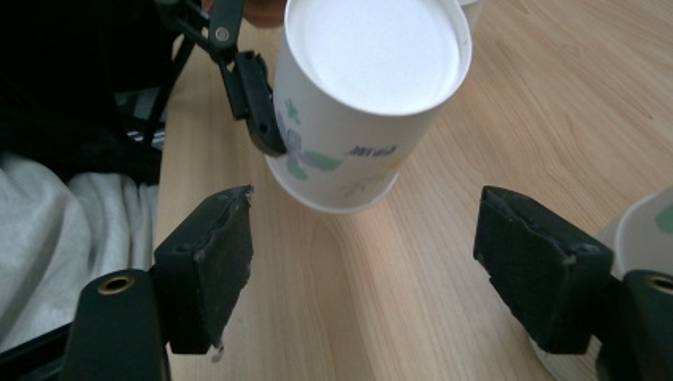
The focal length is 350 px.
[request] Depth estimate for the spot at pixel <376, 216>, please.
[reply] 25.3 centimeters
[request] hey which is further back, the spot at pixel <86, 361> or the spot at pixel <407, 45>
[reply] the spot at pixel <407, 45>
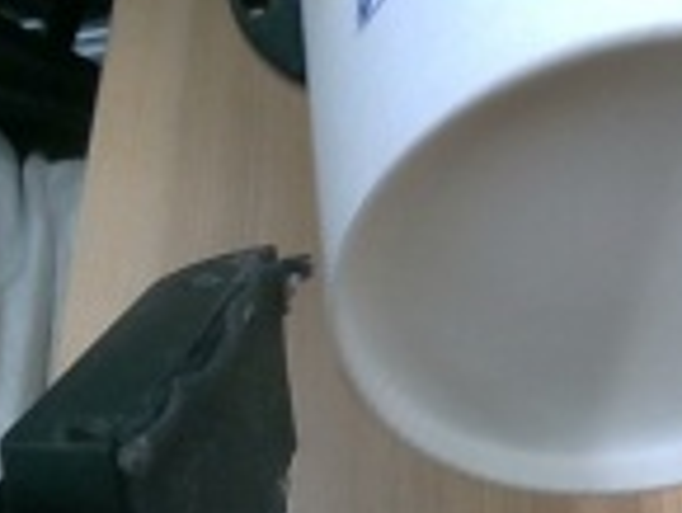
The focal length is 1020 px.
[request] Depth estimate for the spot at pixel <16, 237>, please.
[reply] 31.4 centimeters
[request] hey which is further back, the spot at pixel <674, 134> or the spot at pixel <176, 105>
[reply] the spot at pixel <176, 105>
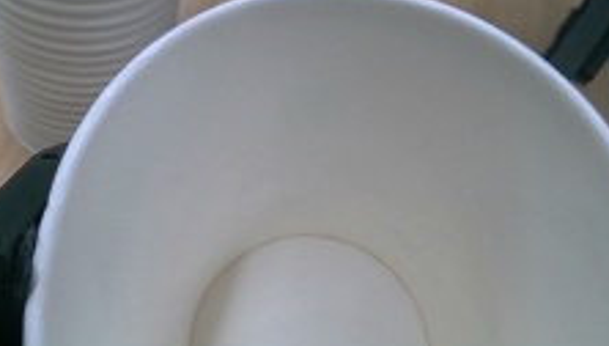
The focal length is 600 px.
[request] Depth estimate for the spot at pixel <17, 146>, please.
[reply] 24.5 centimeters
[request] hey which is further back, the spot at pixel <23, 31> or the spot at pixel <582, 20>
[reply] the spot at pixel <23, 31>
